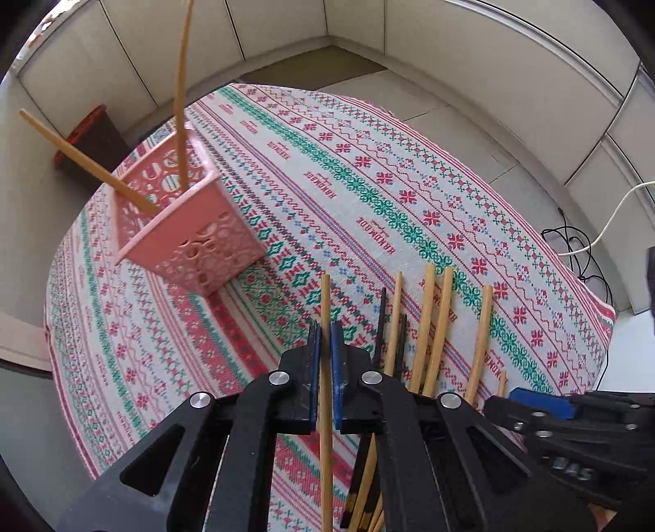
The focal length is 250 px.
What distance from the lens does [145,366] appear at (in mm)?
179

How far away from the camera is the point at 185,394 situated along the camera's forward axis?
0.552ft

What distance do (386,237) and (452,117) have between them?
0.705m

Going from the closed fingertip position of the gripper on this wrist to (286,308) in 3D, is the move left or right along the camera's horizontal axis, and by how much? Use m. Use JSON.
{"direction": "left", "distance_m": 0.031}

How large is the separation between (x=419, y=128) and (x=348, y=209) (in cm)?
57.4

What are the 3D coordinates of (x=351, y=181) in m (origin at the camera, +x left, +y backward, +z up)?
(-0.022, -0.225, 0.080)

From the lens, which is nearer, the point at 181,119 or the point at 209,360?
the point at 181,119

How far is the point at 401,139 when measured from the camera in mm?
242

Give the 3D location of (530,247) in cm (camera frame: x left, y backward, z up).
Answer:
(-19.3, -18.3, 1.9)

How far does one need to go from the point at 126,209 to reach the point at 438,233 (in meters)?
0.240

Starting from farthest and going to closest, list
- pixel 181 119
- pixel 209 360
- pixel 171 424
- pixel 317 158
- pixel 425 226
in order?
pixel 317 158 > pixel 425 226 > pixel 209 360 > pixel 181 119 > pixel 171 424

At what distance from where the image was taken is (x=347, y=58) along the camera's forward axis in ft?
2.629

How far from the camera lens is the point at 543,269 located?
0.174 metres

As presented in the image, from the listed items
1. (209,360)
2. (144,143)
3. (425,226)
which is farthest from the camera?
(144,143)

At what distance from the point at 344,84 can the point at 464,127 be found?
432 millimetres

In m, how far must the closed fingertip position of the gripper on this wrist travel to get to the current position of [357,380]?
0.051

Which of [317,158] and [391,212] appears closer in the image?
[391,212]

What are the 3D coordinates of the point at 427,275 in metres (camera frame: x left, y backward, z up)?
(-0.077, -0.185, -0.006)

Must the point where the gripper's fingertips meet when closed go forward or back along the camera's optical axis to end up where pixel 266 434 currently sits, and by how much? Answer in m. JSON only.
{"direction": "back", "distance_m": 0.077}

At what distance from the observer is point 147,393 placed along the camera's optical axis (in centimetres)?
16.9

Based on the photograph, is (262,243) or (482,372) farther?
(262,243)

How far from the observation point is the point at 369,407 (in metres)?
0.070

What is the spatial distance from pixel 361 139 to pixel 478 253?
0.167 meters

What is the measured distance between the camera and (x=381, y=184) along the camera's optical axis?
0.726ft

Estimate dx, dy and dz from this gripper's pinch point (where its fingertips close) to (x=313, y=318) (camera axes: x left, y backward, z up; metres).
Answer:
(0.010, -0.053, -0.002)

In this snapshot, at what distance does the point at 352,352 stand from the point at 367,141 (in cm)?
22.5

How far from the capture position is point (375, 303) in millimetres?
184
